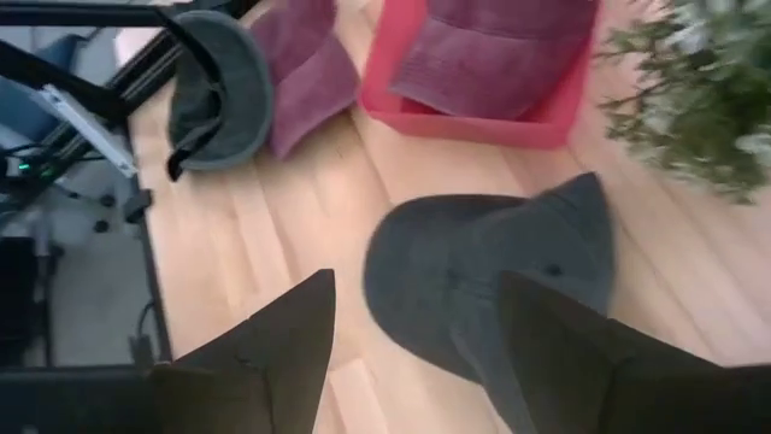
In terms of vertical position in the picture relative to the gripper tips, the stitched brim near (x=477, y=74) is further up.
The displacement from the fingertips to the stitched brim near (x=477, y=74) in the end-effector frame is 6.6 cm to the right, 5.6 cm up and 23.7 cm forward.
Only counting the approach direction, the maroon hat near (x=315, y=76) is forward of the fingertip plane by 35.2 cm.
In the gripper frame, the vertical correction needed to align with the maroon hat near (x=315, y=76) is 5.3 cm up.
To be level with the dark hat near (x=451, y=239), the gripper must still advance 19.6 cm.
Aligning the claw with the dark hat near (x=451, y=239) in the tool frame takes 4.6 cm to the right and 7.0 cm down.
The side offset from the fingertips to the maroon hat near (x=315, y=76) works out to 8.3 cm to the left.
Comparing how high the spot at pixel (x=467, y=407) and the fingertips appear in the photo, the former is lower.
